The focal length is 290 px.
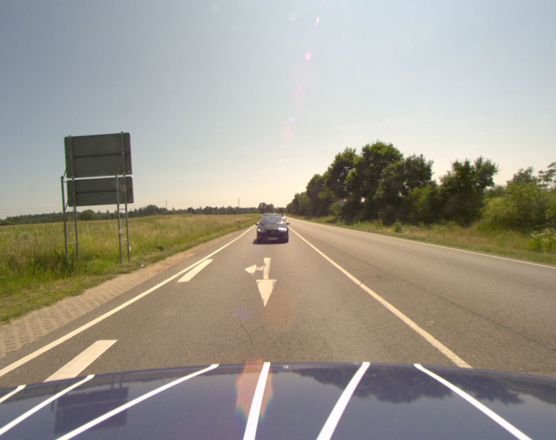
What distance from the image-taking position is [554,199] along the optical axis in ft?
43.5

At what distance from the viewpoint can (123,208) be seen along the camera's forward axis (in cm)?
961

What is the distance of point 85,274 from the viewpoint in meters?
8.11

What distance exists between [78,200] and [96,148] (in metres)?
1.89

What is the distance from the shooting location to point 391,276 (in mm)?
7389

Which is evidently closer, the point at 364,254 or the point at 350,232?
the point at 364,254

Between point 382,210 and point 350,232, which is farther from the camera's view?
point 382,210

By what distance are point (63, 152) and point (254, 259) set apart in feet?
24.5

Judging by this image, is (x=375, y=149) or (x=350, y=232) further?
(x=375, y=149)

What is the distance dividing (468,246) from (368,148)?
1050 inches

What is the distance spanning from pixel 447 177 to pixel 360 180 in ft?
44.4

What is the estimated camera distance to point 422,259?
32.3ft

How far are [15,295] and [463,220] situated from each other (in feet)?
71.8

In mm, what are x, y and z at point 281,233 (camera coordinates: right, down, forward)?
(153, 675, 15192)

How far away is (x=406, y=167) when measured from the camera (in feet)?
93.4

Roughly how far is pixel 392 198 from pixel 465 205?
30.6ft

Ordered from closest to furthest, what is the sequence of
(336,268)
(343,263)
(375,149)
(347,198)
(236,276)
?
(236,276), (336,268), (343,263), (375,149), (347,198)

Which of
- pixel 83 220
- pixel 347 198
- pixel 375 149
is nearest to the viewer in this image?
pixel 375 149

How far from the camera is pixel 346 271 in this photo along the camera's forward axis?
26.2ft

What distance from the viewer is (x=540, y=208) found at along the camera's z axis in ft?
46.6

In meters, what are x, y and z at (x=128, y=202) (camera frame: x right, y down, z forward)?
(-5.04, -0.57, 9.67)

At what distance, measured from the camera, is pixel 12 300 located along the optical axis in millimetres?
6112

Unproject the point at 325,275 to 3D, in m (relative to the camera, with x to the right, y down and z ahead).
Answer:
(1.21, 1.43, 7.66)
